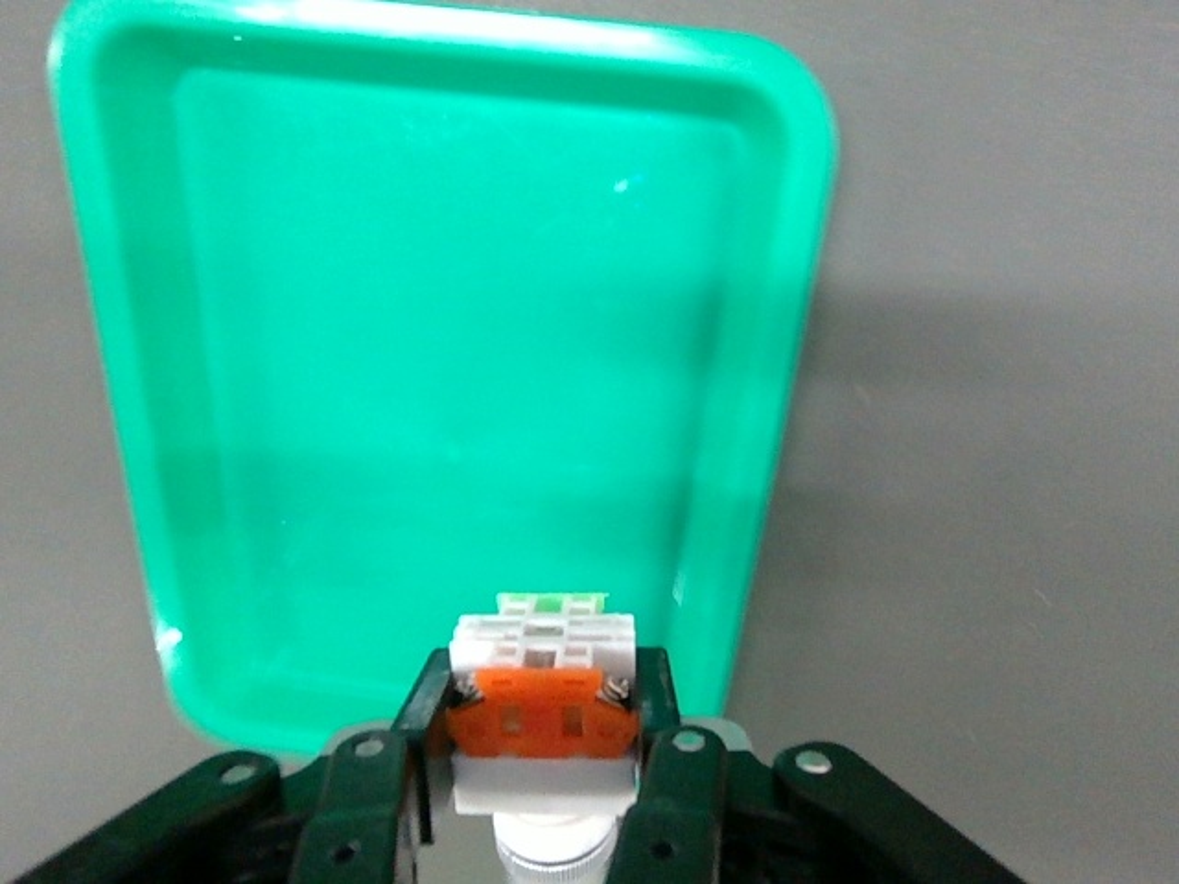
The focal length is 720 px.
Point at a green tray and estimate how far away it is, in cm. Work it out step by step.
Position in the image: (441, 332)
Opposite edges: (107, 379), (793, 379)
Span in the image = 793 - 107 = 686 px
Real span ≈ 26.9 cm
Depth = focal length × real span / span in the image = 720 × 26.9 / 686 = 28.2 cm
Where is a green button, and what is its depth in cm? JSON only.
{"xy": [549, 604], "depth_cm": 15.6}
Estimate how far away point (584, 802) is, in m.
0.141
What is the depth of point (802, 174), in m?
0.234
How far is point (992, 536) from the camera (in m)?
0.309
